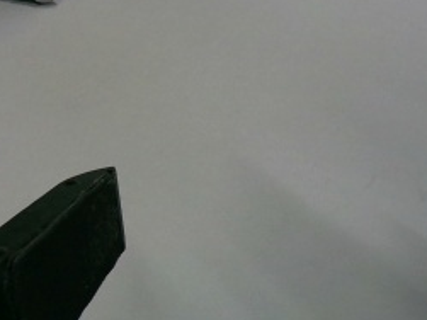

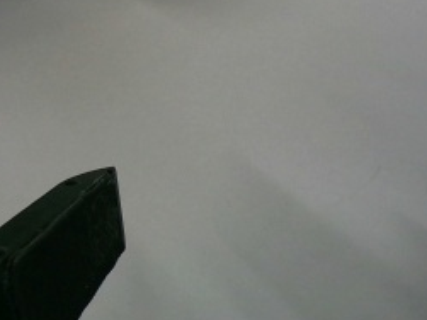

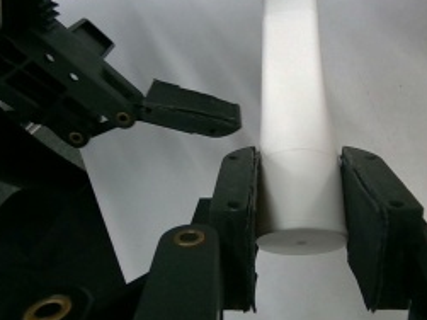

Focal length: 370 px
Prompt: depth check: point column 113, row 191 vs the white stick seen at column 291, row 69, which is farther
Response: Point column 113, row 191

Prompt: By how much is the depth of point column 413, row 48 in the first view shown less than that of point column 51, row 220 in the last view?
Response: 18.2 cm

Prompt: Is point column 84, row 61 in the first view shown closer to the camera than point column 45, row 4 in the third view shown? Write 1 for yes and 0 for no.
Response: 0

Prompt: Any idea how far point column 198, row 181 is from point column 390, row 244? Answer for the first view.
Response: 8.0 cm

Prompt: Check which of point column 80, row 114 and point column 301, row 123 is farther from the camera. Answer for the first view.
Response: Point column 80, row 114

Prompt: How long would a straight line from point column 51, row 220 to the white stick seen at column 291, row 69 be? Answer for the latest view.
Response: 30.3 cm

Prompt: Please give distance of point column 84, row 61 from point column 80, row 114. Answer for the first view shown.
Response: 4.6 cm

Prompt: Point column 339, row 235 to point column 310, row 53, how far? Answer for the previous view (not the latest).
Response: 9.1 cm

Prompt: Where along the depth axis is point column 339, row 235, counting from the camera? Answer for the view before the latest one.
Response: 12.2 cm

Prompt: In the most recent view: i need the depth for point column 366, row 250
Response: 6.8 cm

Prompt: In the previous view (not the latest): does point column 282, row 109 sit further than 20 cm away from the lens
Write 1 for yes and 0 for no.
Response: 0

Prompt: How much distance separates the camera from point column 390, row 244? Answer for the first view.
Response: 11.8 cm

